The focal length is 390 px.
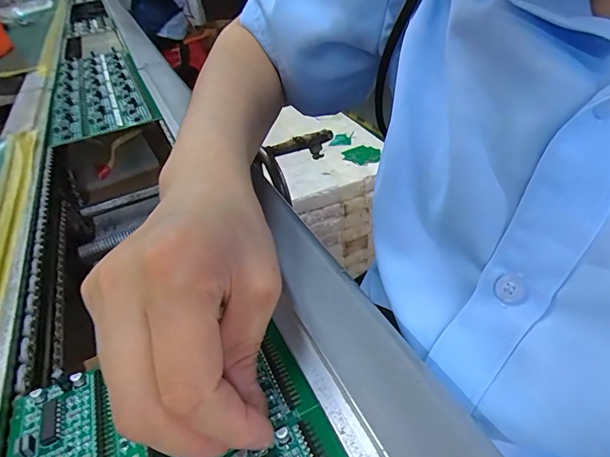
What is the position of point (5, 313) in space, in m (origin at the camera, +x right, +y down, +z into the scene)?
(-0.167, 0.048, 0.220)

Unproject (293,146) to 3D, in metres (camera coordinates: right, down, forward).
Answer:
(-0.013, -0.092, 0.441)

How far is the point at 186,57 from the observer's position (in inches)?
91.94

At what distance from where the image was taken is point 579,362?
0.14 metres

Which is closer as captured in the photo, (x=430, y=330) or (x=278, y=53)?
(x=430, y=330)

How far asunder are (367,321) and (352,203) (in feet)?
2.05

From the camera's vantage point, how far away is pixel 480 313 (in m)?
0.17

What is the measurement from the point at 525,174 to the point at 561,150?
0.69 inches

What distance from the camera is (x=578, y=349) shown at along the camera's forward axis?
139 mm

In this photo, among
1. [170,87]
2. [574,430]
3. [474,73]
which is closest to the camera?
[574,430]

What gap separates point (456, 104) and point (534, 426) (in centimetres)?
13.2

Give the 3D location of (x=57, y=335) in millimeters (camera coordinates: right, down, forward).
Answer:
(-160, 70, 255)

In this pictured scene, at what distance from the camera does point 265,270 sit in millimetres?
159

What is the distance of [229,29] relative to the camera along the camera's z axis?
319 millimetres

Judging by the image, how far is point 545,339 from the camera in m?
0.15

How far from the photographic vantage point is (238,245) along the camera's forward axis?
15.0cm

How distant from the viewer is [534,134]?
145mm

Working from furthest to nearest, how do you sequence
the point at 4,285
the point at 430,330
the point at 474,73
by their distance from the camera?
the point at 4,285
the point at 430,330
the point at 474,73

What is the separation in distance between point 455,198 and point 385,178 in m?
0.05

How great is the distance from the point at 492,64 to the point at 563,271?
3.31 inches

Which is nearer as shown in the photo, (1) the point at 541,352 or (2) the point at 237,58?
(1) the point at 541,352

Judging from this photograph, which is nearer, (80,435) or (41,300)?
(80,435)

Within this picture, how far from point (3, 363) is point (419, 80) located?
0.25 meters
